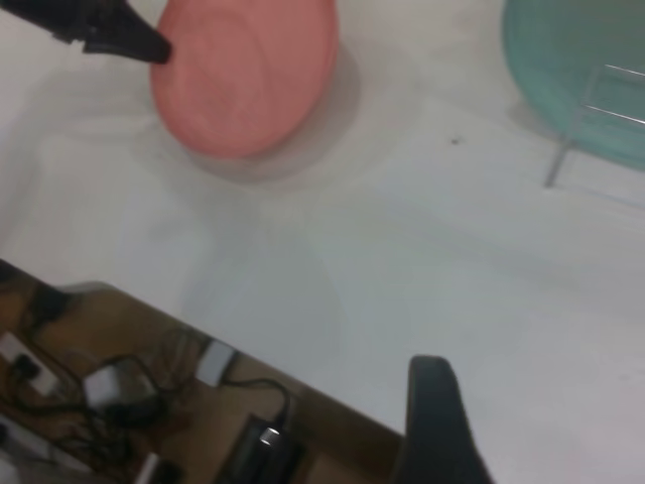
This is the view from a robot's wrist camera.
Question: Determine whether the spot at <572, 43> is positioned farther from the camera than the spot at <126, 402>.
Answer: No.

Question: camera to the spot at <373, 342> distance pls
Measure in cm. Reply in plain English.
Answer: 46.9 cm, roughly.

Question: how far away is the spot at <604, 280> from the spot at <373, 342>
Measure in cm. Reply in plain English.
Answer: Looks like 17.1 cm.

Question: Camera-to-spot at <575, 290> range? Measure in cm. Reply in plain English.
Answer: Looks like 44.3 cm.

Question: Compute the depth of the spot at <604, 280> in camera coordinates. Measure in cm. Reply in plain English.
Answer: The spot at <604, 280> sits about 44.1 cm away.

Question: How far back from the lens is the spot at <233, 282>? Measure in cm. Reply in plain English.
Answer: It's about 52.6 cm away.

